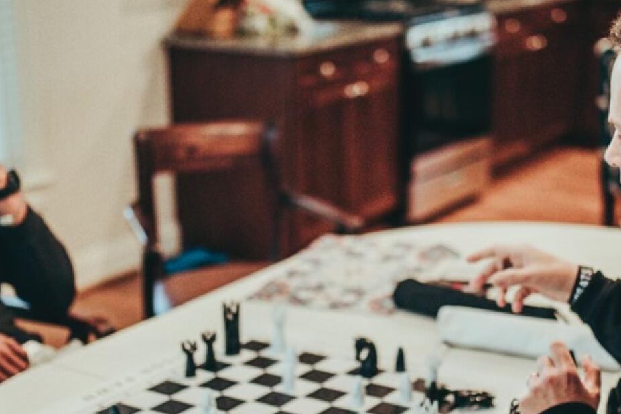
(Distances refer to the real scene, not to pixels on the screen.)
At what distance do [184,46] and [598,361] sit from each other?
10.1ft

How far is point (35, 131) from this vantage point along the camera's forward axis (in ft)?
14.0

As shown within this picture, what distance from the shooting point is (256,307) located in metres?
2.28

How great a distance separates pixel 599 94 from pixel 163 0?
1.76 m

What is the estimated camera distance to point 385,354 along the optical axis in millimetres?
2028

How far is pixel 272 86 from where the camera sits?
448 cm

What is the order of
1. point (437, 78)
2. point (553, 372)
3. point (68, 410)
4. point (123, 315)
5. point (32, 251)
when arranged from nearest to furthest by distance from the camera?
point (553, 372), point (68, 410), point (32, 251), point (123, 315), point (437, 78)

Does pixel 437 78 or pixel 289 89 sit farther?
pixel 437 78

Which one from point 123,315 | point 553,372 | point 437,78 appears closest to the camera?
point 553,372

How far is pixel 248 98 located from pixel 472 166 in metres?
1.55

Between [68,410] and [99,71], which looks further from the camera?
[99,71]

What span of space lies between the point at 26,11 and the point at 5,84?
26 cm

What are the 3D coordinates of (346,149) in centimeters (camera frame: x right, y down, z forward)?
(15, -23, 478)

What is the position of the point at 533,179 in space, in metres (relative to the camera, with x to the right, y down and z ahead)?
(1.20, -0.15, 6.20)

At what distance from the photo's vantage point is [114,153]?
462 centimetres

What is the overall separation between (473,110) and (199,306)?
361cm

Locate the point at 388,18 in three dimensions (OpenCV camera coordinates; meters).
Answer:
(0.34, -0.81, 5.05)

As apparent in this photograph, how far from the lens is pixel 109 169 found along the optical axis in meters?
4.63

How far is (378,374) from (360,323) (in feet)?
0.83

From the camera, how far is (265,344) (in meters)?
2.10

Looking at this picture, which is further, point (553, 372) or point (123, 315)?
point (123, 315)

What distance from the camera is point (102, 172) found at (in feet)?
15.1

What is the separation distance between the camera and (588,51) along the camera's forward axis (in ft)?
22.4
